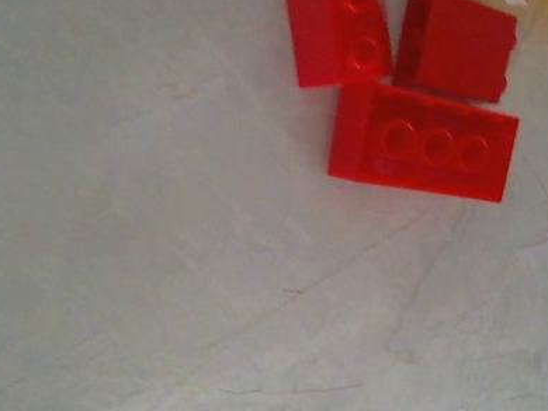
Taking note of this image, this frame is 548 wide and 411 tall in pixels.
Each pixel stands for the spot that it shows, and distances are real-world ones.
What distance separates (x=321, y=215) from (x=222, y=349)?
0.059 m

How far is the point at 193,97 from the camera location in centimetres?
17.6

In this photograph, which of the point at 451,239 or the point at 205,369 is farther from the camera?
the point at 451,239

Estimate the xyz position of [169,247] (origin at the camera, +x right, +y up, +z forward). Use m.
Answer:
(-0.034, -0.014, 0.180)

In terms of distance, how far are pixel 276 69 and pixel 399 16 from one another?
5.1 centimetres

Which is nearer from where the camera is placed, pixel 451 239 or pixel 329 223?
pixel 329 223

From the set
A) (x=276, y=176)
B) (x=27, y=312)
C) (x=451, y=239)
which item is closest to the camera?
(x=27, y=312)

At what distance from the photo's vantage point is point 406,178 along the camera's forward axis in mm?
184

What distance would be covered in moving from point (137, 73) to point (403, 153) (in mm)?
88

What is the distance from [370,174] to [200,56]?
2.55 inches

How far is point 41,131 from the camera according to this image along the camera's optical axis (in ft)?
0.529

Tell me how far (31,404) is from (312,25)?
14.7 centimetres

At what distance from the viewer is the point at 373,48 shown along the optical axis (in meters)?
0.162

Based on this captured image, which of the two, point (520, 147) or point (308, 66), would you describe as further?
point (520, 147)

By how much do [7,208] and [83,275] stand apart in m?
0.029

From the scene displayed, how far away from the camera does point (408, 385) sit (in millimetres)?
226

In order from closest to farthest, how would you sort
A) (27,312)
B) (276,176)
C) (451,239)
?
1. (27,312)
2. (276,176)
3. (451,239)

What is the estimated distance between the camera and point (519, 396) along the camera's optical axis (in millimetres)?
253

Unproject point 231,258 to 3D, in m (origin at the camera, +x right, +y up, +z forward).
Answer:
(-0.015, -0.018, 0.189)

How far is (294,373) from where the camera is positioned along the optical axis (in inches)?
8.06

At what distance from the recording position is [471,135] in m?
0.192

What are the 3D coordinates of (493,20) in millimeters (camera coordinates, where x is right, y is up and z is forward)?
(77, 65, 195)

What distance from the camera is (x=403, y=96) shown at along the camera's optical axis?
0.585 ft
